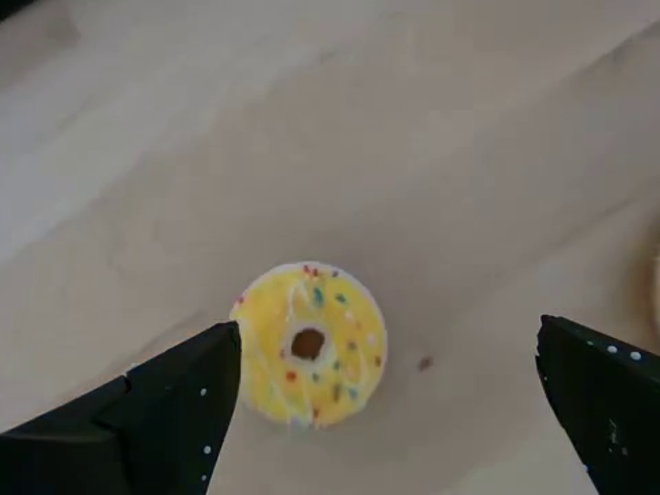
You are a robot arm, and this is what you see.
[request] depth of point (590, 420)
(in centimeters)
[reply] 8.3 cm
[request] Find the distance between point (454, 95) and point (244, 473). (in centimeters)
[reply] 15.6 cm
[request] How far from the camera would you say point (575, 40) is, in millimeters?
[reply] 156 mm
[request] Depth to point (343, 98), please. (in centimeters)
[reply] 15.9 cm
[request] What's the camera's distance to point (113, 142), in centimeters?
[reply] 16.1 cm
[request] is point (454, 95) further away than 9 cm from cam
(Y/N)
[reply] Y
